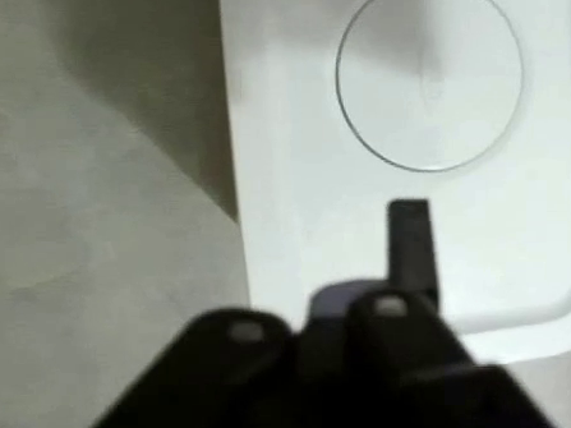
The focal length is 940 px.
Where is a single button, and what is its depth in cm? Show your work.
Position in the image: (431, 76)
Endpoints: (336, 74), (523, 74)
Span in pixels = 523 - 336 = 187 px
Physical span: about 4.9 cm
Depth = focal length * physical span / span in pixels = 940 * 4.9 / 187 = 24.6 cm
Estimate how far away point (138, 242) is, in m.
0.388
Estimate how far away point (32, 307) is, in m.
0.381
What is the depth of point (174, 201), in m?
0.389
